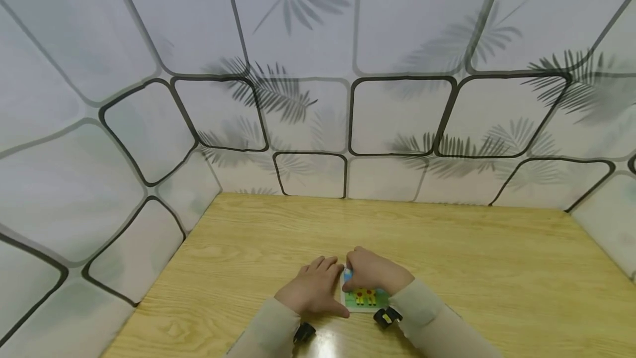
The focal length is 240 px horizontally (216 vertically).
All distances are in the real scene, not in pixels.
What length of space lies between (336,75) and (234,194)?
1.647ft

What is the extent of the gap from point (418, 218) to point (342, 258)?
0.244m

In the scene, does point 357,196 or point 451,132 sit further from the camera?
point 357,196

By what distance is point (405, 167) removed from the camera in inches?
23.15

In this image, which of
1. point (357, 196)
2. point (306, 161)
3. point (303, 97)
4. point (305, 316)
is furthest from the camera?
point (357, 196)

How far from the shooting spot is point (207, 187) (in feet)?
2.238

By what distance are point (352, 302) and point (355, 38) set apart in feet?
1.757

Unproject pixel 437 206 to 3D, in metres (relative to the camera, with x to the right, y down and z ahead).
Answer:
(0.338, 0.086, 0.669)

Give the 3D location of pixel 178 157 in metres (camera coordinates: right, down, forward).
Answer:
(-0.326, -0.056, 0.560)

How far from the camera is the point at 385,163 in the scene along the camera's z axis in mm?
589

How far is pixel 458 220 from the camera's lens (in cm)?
62.8

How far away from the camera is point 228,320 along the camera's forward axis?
456mm

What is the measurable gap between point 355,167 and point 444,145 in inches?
8.14

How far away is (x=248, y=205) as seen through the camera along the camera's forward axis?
701 millimetres

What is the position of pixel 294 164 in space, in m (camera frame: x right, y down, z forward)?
(-0.060, -0.042, 0.628)

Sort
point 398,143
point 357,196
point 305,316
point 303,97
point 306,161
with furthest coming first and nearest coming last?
point 357,196 → point 306,161 → point 398,143 → point 303,97 → point 305,316

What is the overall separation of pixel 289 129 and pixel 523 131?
1.622 feet

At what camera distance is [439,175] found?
59.6 centimetres

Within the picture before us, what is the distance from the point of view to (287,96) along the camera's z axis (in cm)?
49.1

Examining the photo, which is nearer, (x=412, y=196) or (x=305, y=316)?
(x=305, y=316)

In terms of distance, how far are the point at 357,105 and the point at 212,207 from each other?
20.25 inches

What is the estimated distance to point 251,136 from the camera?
572 millimetres

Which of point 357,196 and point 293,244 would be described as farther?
point 357,196
